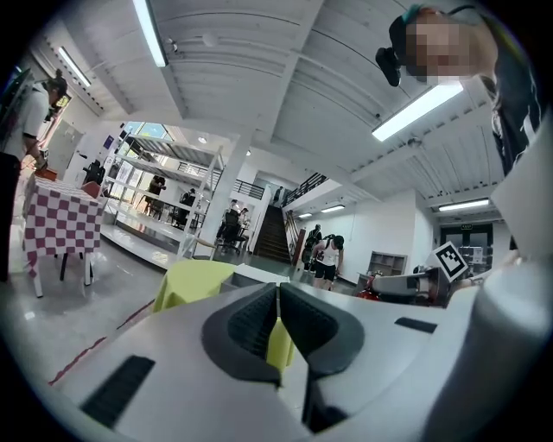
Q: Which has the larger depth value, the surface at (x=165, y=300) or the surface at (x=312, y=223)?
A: surface at (x=312, y=223)
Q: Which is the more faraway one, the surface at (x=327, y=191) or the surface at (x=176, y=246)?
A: surface at (x=327, y=191)
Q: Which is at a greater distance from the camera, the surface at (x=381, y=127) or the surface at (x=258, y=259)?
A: surface at (x=258, y=259)
